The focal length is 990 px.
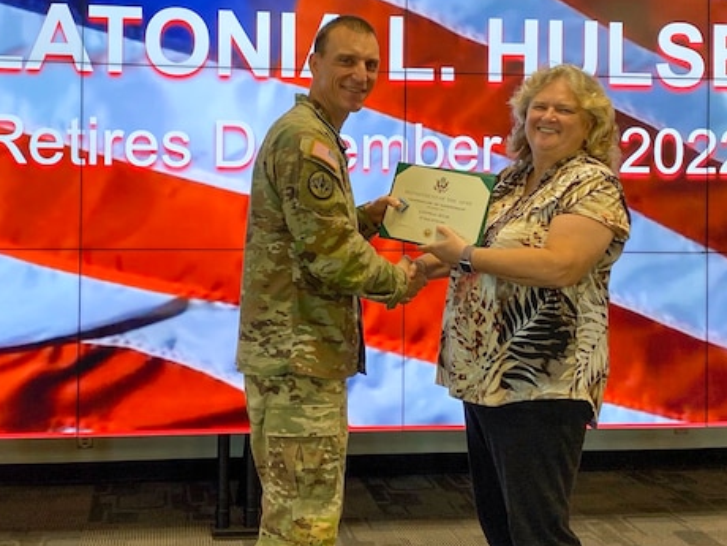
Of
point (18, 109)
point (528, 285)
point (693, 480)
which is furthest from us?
point (693, 480)

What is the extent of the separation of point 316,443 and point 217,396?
129 centimetres

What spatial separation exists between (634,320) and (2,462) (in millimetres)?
2605

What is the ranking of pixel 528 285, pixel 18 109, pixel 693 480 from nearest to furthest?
pixel 528 285 < pixel 18 109 < pixel 693 480

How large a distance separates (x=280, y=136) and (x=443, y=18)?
4.90ft

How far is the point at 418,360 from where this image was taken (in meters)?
3.42

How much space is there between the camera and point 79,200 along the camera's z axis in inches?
127

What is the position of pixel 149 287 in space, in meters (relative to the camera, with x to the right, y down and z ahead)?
(-0.71, 0.05, 3.27)

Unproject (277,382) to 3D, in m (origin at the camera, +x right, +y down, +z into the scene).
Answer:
(-0.18, 0.23, 2.08)

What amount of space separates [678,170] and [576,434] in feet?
5.64

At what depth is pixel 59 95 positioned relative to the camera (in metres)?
3.18

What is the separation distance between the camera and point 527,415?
2.03 m

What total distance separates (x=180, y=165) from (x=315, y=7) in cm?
69

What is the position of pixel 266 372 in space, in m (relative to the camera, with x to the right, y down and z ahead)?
(-0.20, 0.21, 2.08)

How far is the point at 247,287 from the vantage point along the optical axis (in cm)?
213

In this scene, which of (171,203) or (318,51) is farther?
(171,203)

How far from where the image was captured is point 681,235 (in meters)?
3.50

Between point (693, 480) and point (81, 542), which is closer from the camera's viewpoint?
point (81, 542)

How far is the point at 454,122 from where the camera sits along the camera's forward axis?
3.37m

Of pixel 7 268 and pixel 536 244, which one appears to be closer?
pixel 536 244

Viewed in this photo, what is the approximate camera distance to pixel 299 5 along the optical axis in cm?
327

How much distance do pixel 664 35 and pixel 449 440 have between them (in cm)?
191

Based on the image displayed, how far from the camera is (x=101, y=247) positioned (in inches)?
127
